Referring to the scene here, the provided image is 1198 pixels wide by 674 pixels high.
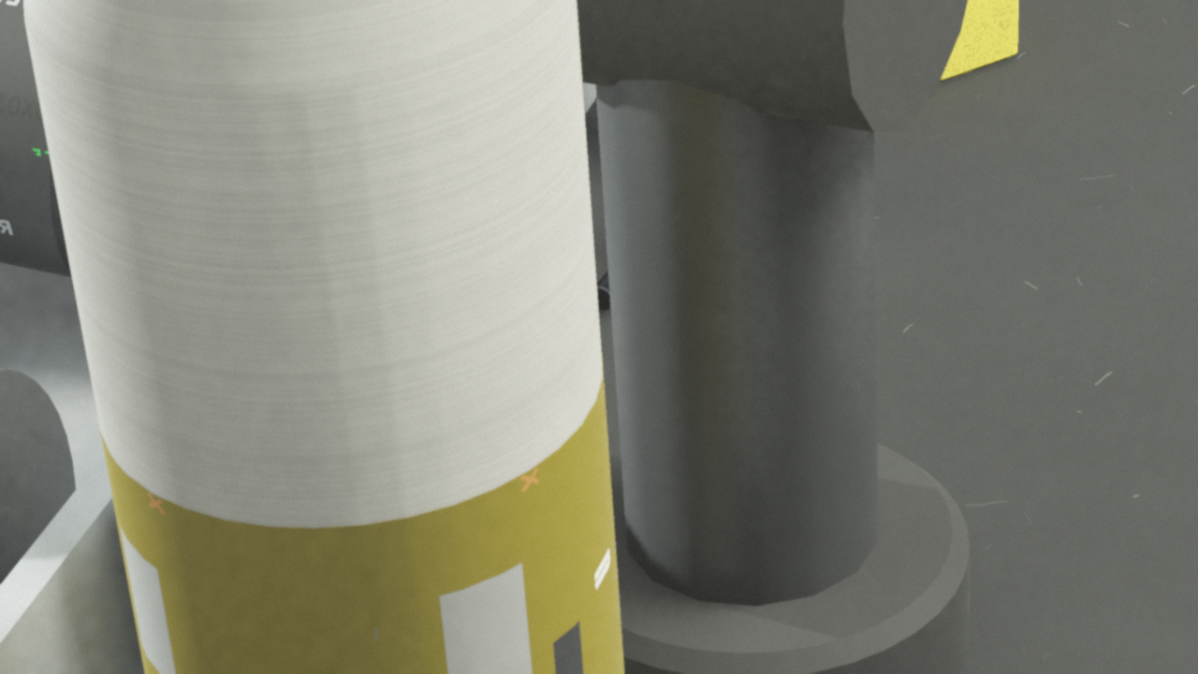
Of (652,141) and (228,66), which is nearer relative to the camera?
(228,66)

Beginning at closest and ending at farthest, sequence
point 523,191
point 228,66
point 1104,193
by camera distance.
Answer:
point 228,66 < point 523,191 < point 1104,193

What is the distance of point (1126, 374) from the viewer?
2.479 ft

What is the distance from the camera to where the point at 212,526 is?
45.2 centimetres

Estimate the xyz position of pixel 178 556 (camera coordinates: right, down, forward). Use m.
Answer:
(-0.070, 0.037, 0.461)

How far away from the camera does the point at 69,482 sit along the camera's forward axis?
0.67 m

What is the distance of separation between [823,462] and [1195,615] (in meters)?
0.12

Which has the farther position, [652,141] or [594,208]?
[594,208]

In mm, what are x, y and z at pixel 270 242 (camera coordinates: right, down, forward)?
(-50, -14, 419)

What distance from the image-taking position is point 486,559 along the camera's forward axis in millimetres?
458

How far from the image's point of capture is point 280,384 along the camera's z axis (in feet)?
1.42

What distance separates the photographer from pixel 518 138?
42.9cm

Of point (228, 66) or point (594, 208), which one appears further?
point (594, 208)

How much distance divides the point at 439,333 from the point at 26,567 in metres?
0.18

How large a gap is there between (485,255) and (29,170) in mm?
343

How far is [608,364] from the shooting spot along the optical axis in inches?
30.57

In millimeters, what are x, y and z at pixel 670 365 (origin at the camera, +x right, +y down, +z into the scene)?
(15, 6, 593)

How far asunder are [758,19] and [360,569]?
143 mm

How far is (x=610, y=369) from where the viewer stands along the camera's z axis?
0.77 metres

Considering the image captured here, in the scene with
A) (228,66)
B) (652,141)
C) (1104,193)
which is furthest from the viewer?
(1104,193)

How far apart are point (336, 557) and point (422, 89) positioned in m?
0.08

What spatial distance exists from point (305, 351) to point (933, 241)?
0.42 m

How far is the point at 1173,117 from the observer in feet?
2.90
